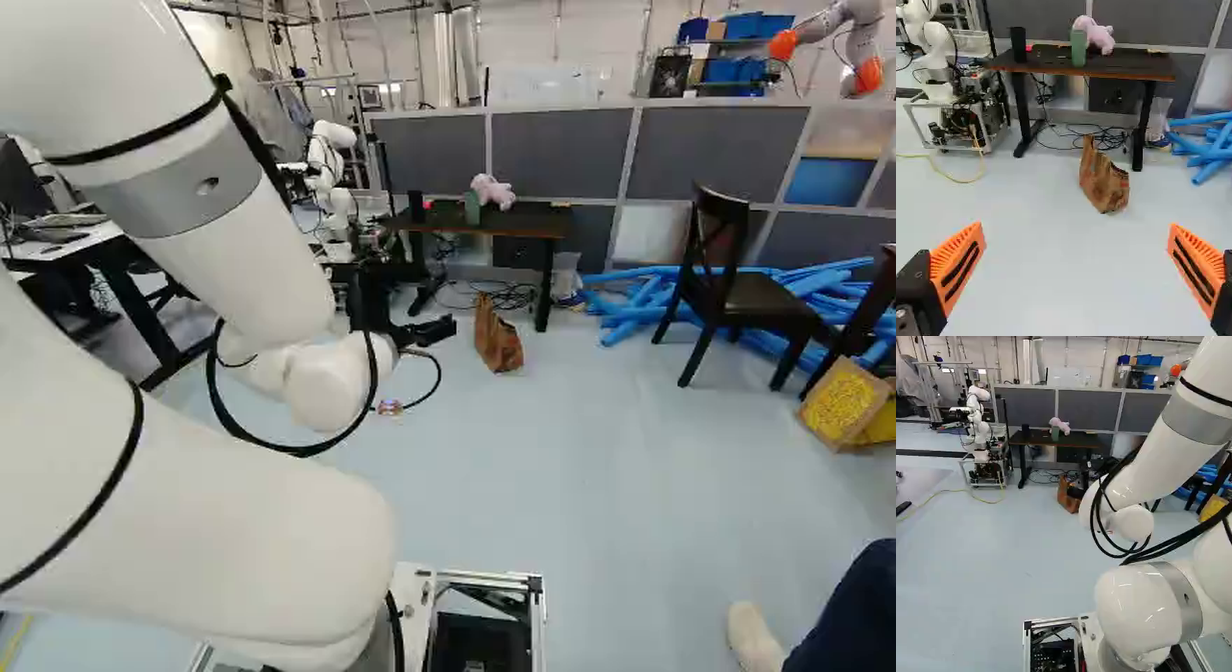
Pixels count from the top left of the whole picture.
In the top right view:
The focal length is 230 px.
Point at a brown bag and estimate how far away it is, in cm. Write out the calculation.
Position in the image: (1103, 178)
Endpoints: (1081, 158), (1125, 206)
Size in the image = √((1125 − 1081)² + (206 − 158)²) = 65 px
Real size ≈ 38.4 cm
Depth = focal length × real size / size in the image = 230 × 38.4 / 65 = 135.9 cm
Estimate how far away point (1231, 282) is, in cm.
11.7
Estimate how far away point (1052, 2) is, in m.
1.594
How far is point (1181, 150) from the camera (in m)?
1.735
